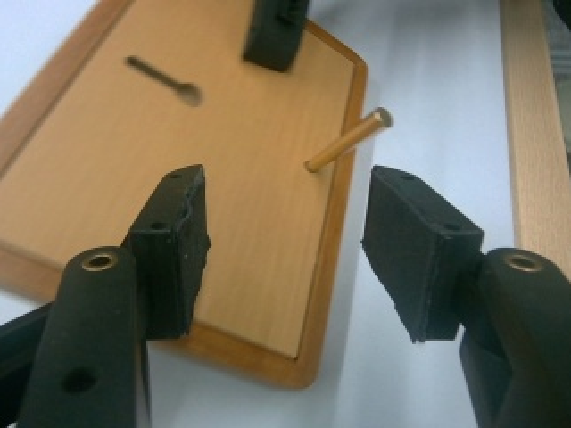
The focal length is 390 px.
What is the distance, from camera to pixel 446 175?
19.3 cm

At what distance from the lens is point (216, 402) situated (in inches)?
5.78

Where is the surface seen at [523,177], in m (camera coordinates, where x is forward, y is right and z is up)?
(0.201, 0.119, 0.018)

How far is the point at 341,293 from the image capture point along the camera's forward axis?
0.167 meters

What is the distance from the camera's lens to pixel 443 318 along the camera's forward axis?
83 millimetres

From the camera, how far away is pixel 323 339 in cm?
15.7

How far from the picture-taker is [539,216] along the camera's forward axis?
0.189 meters

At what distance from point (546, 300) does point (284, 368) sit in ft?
0.336

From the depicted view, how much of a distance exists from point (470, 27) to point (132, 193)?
9.19 inches

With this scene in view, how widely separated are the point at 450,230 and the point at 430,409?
0.092 metres

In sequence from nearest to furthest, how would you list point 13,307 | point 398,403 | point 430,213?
point 430,213 < point 398,403 < point 13,307

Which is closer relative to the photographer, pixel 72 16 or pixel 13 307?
pixel 13 307

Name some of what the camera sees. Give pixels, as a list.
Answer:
- thin round wooden peg (348,141)

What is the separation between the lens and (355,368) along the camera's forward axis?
148 millimetres

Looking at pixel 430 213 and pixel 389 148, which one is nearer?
pixel 430 213

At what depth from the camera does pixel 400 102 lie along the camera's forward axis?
0.222 metres

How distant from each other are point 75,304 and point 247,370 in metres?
0.093

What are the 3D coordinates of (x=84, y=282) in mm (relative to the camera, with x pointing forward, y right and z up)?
(66, -35, -12)
